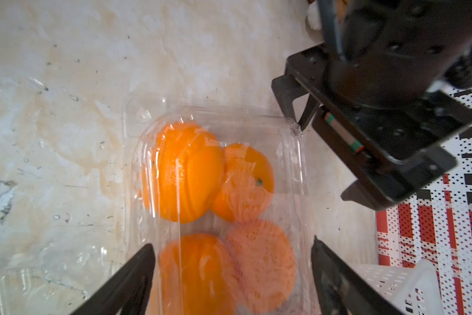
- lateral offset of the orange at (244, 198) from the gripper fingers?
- Right: 1.2 cm
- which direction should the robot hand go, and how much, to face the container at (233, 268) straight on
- Right: 0.2 cm, then down: 6.3 cm
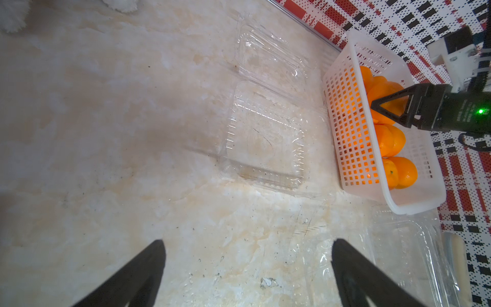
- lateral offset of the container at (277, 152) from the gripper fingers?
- Right: 5.4 cm
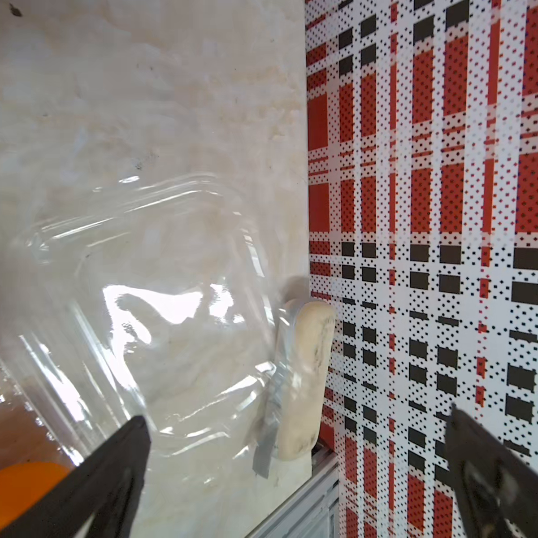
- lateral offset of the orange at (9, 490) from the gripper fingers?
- Left: 16.3 cm
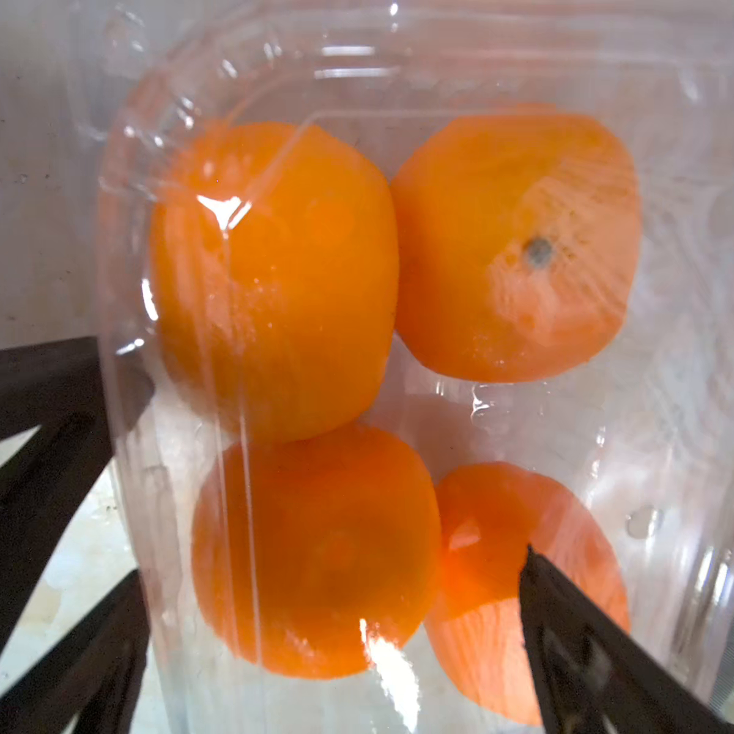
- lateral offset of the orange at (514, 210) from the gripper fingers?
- Right: 4.0 cm
